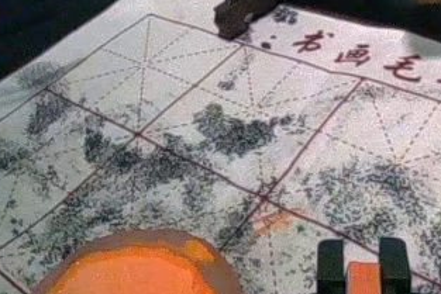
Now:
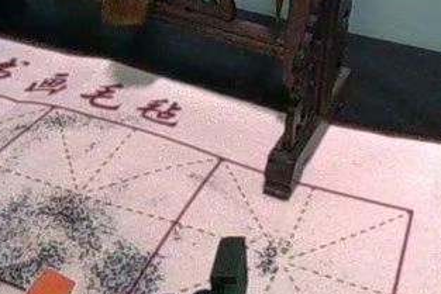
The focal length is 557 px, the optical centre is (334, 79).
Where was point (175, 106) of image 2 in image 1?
out of view
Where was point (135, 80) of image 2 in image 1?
[431, 51]
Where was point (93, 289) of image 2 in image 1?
[425, 255]
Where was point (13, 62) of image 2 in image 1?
[320, 34]
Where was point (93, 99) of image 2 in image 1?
[396, 70]
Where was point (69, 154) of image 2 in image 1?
[384, 124]
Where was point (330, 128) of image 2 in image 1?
out of view
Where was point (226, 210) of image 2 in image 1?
out of view
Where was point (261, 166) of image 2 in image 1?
out of view
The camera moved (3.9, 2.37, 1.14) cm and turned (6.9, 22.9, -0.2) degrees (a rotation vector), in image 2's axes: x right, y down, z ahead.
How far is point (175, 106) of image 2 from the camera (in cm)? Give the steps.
Match in image 1: out of view, so can't triangulate
Estimated depth ≈ 31.8 cm
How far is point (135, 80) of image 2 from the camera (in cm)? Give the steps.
Match in image 1: (431, 51)
Lens distortion: small
Without the rotation = (431, 51) rotated by (-6.9, -22.9, 0.2) degrees = (205, 119)
Disparity in x = 205 - 135 = 70 px
Pixels from centre = 205 - 334 = -129 px
Depth = (focal length · move right - pixels from centre · move ahead) / disparity = (557 · 3.9 - (-129) · 1.14) / 70 = (2172.3 - (-147.06)) / 70 = 2319.36 / 70 = 33.1 cm
